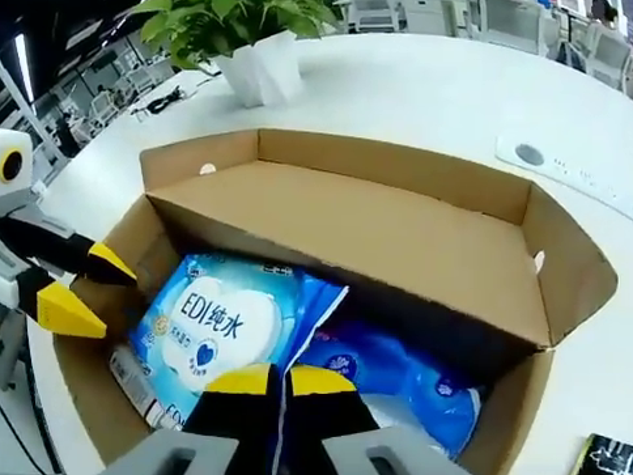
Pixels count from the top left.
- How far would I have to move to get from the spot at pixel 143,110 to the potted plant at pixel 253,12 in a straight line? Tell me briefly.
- Close to 63.9 cm.
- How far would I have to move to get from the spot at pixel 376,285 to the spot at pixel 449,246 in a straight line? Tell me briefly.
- Close to 5.8 cm.
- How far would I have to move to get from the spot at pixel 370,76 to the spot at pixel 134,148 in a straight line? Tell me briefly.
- Close to 60.7 cm.
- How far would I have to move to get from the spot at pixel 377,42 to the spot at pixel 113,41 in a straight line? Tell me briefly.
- Close to 630.7 cm.
